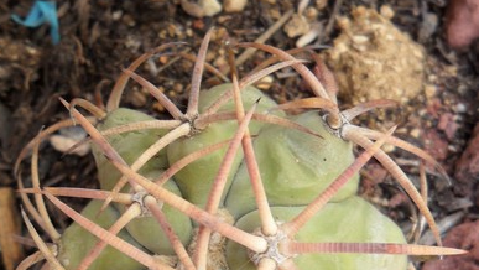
the cactus crown near (224, 245) ↔ the blue plastic piece near (41, 15) distance (mm)	119
the wood chip near (6, 227) ↔ the green cactus body near (235, 265) distance (mm)	106
width (the tan stone near (375, 60)) (mm)	24
the blue plastic piece near (41, 15) or the green cactus body near (235, 265) nearer camera	green cactus body
viewer distance to the cactus crown near (224, 245) (mm)	223
